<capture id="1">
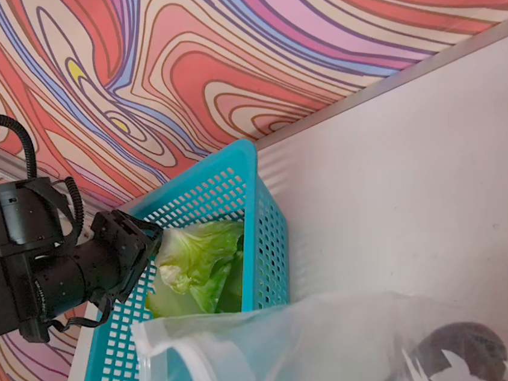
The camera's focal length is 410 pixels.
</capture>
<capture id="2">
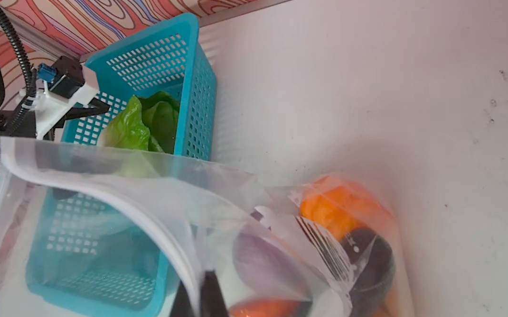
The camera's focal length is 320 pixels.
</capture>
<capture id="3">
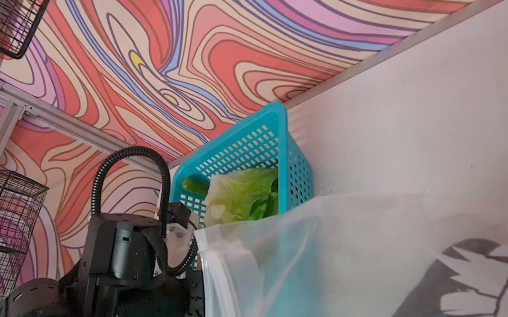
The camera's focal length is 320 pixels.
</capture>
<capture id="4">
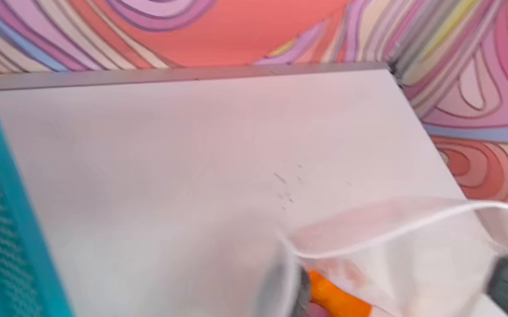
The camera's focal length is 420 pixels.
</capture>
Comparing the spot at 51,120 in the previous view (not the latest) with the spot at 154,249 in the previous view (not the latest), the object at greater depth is the spot at 51,120 in the previous view (not the latest).
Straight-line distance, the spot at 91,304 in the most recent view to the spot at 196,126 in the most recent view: twenty-three centimetres.
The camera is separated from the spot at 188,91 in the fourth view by fifty-six centimetres.
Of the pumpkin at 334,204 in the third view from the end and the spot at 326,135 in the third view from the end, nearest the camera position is the pumpkin at 334,204 in the third view from the end.
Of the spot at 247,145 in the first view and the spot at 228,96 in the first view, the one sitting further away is the spot at 228,96 in the first view.
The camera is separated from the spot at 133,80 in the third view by sixty-four centimetres.
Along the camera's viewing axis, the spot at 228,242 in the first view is forty-three centimetres out.
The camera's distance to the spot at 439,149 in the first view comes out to forty-one centimetres.
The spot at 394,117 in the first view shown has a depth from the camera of forty-six centimetres.
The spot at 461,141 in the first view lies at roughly forty centimetres from the camera.
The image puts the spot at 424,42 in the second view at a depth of thirty-seven centimetres.
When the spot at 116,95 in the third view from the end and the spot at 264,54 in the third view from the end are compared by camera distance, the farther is the spot at 116,95 in the third view from the end.
